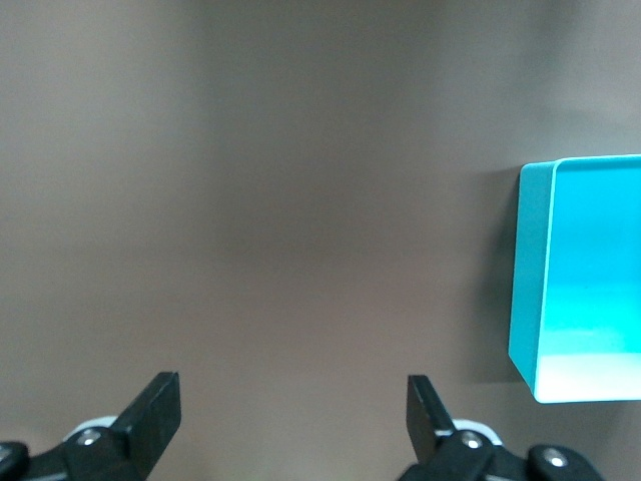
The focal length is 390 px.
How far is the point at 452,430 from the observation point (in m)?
0.115

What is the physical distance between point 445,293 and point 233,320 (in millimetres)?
290

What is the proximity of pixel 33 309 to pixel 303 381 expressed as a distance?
39.0 centimetres

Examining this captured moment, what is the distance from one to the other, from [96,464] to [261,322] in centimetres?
44.4

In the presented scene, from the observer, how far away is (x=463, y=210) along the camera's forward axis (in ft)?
1.617

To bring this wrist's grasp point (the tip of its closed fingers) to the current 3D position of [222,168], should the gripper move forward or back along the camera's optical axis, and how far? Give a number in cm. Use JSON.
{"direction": "forward", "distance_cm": 31.4}

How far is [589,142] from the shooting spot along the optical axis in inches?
18.40

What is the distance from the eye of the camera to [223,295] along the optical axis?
52.3 centimetres

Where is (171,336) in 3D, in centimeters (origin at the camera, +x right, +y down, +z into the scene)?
(-21.1, 13.1, 53.8)

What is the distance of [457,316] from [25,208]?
58.8cm

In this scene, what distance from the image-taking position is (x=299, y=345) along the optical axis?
1.780ft

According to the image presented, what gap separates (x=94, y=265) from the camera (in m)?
0.513

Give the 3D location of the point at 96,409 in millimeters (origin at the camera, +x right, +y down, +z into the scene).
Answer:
(-334, 247, 566)

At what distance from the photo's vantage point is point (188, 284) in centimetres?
51.9

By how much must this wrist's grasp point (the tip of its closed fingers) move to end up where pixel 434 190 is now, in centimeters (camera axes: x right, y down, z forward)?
(15.0, -12.4, 32.2)

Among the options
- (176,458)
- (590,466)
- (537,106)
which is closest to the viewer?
(590,466)

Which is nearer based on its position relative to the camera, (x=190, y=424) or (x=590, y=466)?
(x=590, y=466)

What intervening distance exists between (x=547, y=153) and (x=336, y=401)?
437 millimetres

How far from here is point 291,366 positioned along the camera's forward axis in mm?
551

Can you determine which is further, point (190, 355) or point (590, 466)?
point (190, 355)

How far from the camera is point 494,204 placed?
0.490 meters

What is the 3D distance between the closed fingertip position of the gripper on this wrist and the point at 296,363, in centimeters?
40.3

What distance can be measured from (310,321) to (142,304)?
231 mm

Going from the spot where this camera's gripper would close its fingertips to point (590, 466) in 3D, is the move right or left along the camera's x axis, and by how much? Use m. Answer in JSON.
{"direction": "right", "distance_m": 0.077}

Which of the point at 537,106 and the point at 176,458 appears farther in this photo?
the point at 176,458

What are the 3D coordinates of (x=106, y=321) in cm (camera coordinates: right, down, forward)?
(-30.0, 11.0, 53.3)

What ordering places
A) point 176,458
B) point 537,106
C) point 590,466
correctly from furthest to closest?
point 176,458 > point 537,106 > point 590,466
